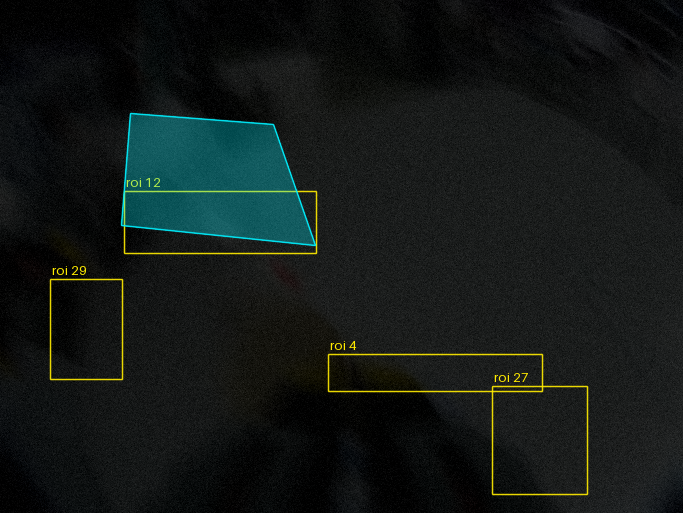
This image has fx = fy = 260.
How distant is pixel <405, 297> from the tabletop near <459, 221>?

The distance is about 10.6cm.

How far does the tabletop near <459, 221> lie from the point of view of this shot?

It's 24.1cm away.

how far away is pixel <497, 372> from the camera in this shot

Looks like 15.0cm.

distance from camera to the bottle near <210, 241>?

Depth: 8.9cm.

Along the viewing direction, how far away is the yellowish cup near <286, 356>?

Maybe 11.1cm.

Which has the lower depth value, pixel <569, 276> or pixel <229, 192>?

That would be pixel <229, 192>.

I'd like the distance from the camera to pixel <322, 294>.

About 21.4cm.

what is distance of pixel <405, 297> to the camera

Roughly 20.2cm from the viewpoint.

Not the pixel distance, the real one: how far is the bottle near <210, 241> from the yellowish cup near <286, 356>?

roughly 6.2cm

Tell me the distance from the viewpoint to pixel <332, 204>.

28.0cm.

